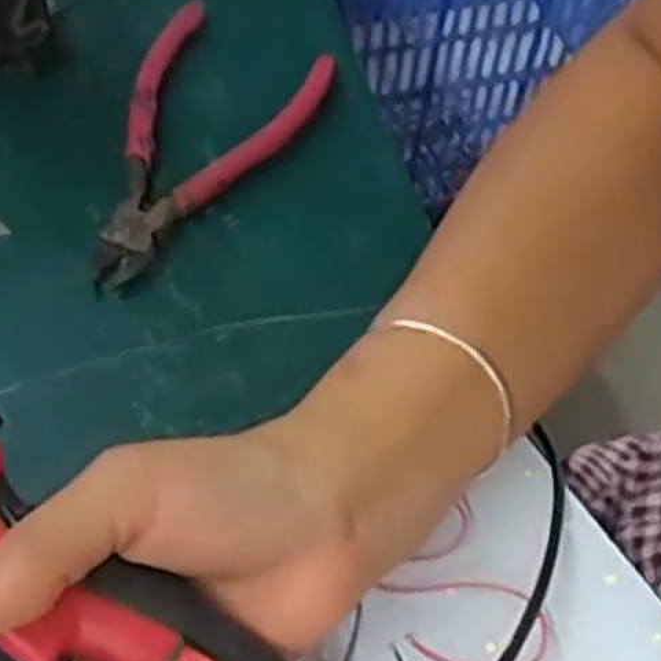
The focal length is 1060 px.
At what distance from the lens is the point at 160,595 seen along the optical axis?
27.4 cm

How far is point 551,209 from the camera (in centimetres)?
36.0

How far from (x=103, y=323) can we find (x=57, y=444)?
5.9cm

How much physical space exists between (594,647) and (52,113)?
331 millimetres

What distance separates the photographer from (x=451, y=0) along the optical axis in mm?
1073

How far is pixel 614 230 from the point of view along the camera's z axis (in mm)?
372

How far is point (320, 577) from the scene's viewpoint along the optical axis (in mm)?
293

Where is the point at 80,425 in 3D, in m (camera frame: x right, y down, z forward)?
(-0.092, 0.035, 0.382)

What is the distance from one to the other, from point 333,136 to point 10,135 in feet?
0.490

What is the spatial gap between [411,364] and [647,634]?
117mm

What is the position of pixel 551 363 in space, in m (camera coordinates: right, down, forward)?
(0.073, 0.012, 0.363)

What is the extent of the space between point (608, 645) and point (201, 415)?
16.1cm

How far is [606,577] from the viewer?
0.350 metres

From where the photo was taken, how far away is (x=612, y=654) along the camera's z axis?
1.099ft

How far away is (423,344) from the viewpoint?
33.2 cm

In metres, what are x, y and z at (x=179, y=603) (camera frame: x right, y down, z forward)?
(-0.041, 0.074, 0.276)

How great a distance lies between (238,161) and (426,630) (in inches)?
8.49

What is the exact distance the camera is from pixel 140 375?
1.284 ft
